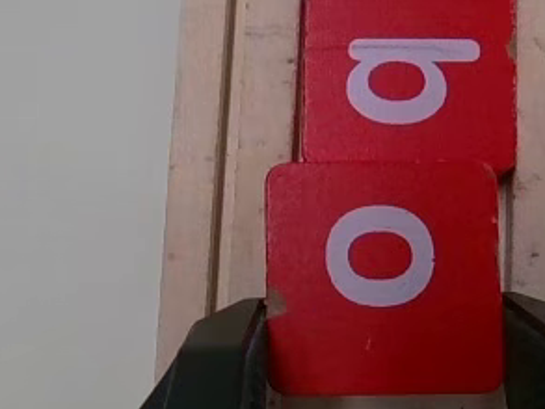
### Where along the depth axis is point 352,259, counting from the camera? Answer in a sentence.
Point 352,259 has a depth from the camera of 9.1 cm.

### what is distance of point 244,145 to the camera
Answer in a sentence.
In camera coordinates, point 244,145 has a depth of 11.1 cm.

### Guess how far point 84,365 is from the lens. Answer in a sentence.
In camera coordinates, point 84,365 has a depth of 11.1 cm.

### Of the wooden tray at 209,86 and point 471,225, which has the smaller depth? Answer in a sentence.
Between the wooden tray at 209,86 and point 471,225, the lens is nearest to point 471,225.

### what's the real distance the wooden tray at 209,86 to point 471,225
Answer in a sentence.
Taking depth into account, the wooden tray at 209,86 and point 471,225 are 4.6 cm apart.

